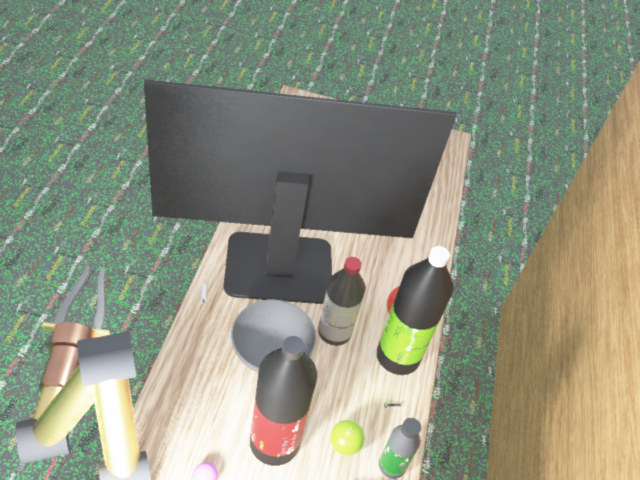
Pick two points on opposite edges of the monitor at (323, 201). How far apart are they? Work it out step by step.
True size ≈ 50.3 cm
Edge pixels: (150, 184), (421, 212)
Size in pixels = √((421 − 150)² + (212 − 184)²) = 272 px
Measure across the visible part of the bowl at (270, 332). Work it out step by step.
True size ≈ 15.5 cm
Edge pixels: (232, 344), (311, 320)
Size in pixels = √((311 − 232)² + (344 − 320)²) = 83 px
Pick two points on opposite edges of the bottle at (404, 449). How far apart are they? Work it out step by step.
True size ≈ 4.5 cm
Edge pixels: (388, 441), (414, 454)
Size in pixels = √((414 − 388)² + (454 − 441)²) = 29 px
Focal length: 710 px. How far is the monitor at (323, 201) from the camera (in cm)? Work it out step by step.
Distance from the camera = focal length × true size / size in pixels = 710 × 50.3 / 272 = 131.3 cm
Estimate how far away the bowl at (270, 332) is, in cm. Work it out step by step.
Distance from the camera = focal length × true size / size in pixels = 710 × 15.5 / 83 = 132.6 cm
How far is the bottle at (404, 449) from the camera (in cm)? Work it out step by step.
Distance from the camera = focal length × true size / size in pixels = 710 × 4.5 / 29 = 110.2 cm
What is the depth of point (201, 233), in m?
2.380
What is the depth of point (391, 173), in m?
1.270
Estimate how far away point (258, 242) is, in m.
1.505
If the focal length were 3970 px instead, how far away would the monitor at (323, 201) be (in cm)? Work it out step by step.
Distance from the camera = focal length × true size / size in pixels = 3970 × 50.3 / 272 = 734.2 cm
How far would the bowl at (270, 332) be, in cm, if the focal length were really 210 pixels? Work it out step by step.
Distance from the camera = focal length × true size / size in pixels = 210 × 15.5 / 83 = 39.2 cm
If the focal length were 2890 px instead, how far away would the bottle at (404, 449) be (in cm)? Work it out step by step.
Distance from the camera = focal length × true size / size in pixels = 2890 × 4.5 / 29 = 448.4 cm
